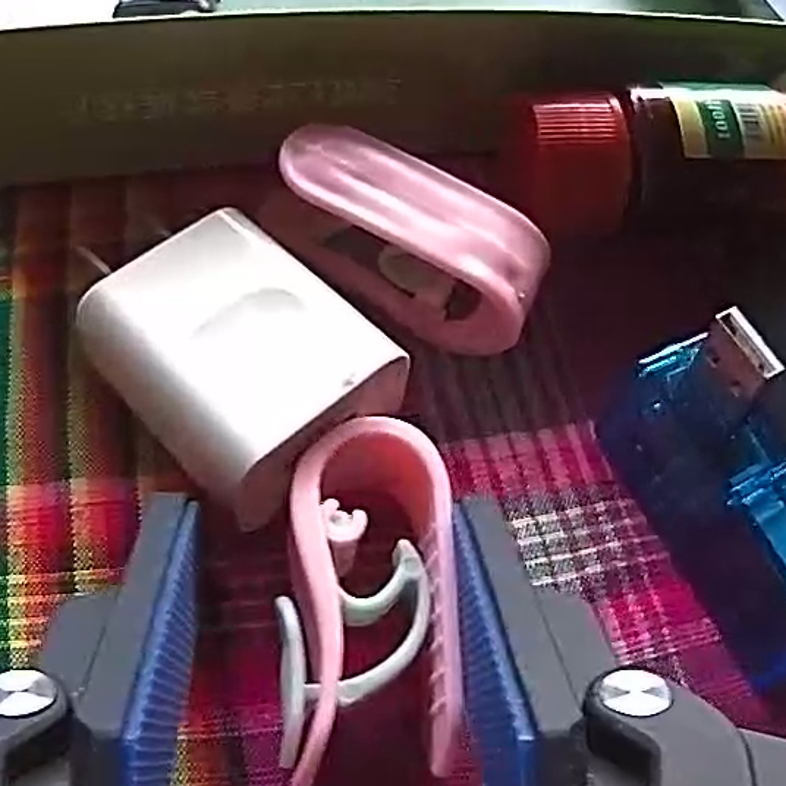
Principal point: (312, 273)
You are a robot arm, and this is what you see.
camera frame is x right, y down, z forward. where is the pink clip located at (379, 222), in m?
(0.010, -0.010, 0.139)

